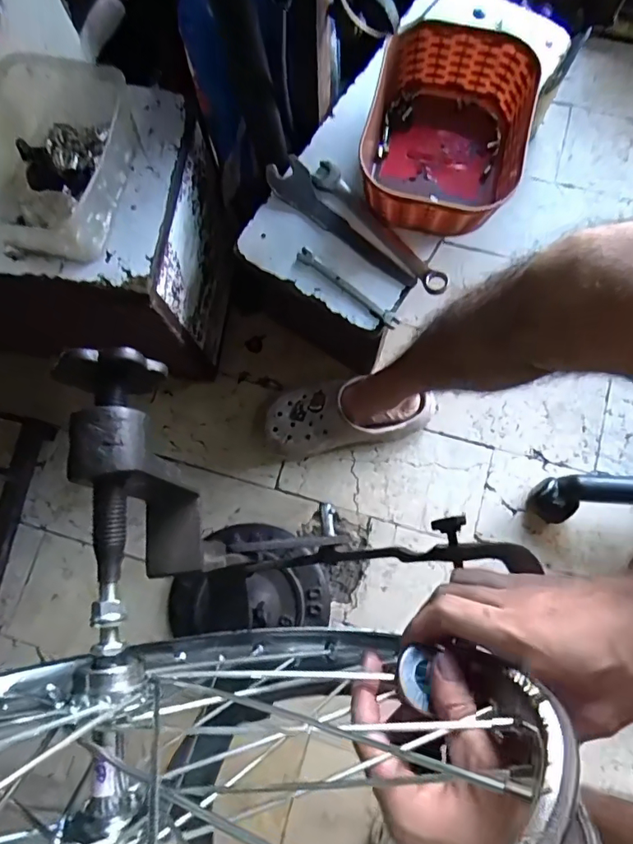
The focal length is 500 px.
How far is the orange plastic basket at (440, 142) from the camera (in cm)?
53.7
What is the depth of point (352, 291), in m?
0.537
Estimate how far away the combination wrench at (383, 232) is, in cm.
55.4
